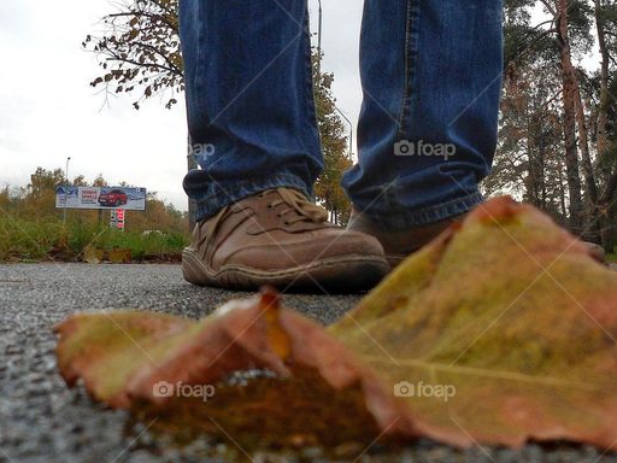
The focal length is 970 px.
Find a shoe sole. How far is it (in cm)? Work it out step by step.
Pixel: (289, 279)
Edges: (183, 274), (386, 274)
Apparent span = 386 - 183 = 203 px
True span ≈ 20.6 cm
Depth = focal length × true span / apparent span = 970 × 20.6 / 203 = 98.4 cm
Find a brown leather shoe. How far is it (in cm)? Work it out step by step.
Pixel: (421, 238)
Edges: (351, 230), (604, 252)
Apparent span = √((604 - 351)² + (252 - 230)²) = 254 px
True span ≈ 27.9 cm
Depth = focal length × true span / apparent span = 970 × 27.9 / 254 = 106.5 cm
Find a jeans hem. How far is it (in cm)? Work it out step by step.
Pixel: (425, 212)
Edges: (358, 212), (481, 201)
Apparent span = √((481 - 358)² + (212 - 201)²) = 123 px
True span ≈ 13.3 cm
Depth = focal length × true span / apparent span = 970 × 13.3 / 123 = 104.9 cm
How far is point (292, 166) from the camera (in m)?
1.064
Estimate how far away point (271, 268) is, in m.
0.985
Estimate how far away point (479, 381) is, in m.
0.483
